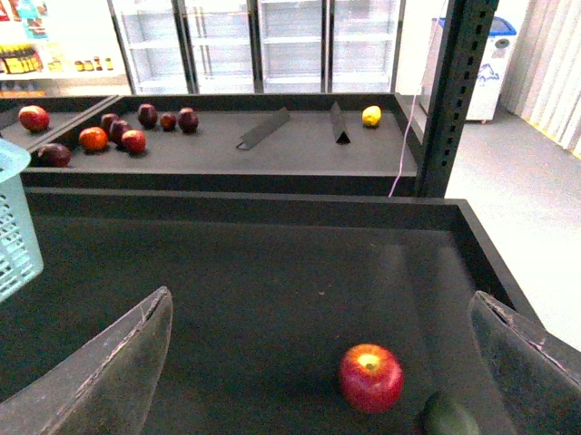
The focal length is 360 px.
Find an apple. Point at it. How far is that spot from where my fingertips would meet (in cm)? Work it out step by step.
Where the fingertips would meet: at (319, 302), depth ~ 10.0 cm
Apple: at (371, 377), depth ~ 44.4 cm
Ahead = object depth - fingertip depth = 44.4 - 10.0 = 34.4 cm
Right of the fingertips ~ 9.2 cm
Down from the fingertips ~ 17.0 cm
Straight-line distance = sqrt(ahead**2 + right**2 + down**2) = sqrt(34.4**2 + 9.2**2 + 17.0**2) = 39.5 cm
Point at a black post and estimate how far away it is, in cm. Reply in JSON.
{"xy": [458, 91], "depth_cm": 65.4}
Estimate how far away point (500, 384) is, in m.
0.088
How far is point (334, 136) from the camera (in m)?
1.270
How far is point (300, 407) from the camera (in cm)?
47.9
